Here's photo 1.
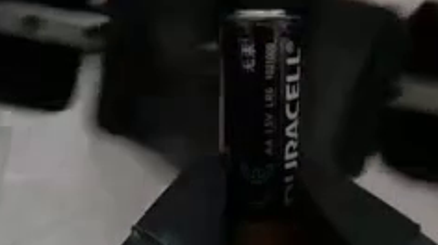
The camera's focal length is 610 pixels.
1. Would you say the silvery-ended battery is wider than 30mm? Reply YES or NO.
NO
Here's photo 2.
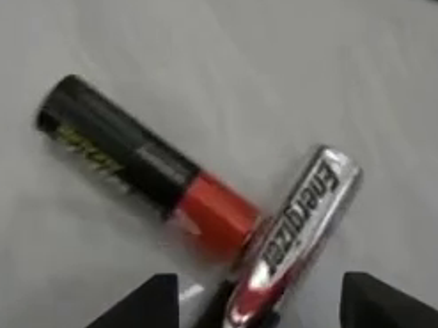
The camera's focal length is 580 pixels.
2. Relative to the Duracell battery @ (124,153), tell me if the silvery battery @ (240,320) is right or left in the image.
right
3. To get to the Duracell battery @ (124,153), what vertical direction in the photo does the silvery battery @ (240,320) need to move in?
up
